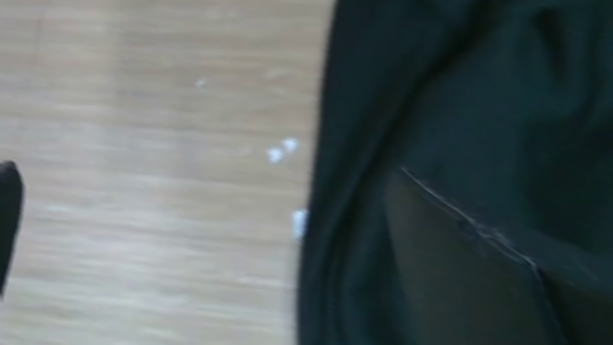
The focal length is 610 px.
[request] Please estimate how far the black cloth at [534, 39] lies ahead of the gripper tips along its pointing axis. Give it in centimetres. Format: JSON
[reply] {"answer_cm": 15.1}
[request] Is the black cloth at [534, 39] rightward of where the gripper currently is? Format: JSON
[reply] {"answer": true}
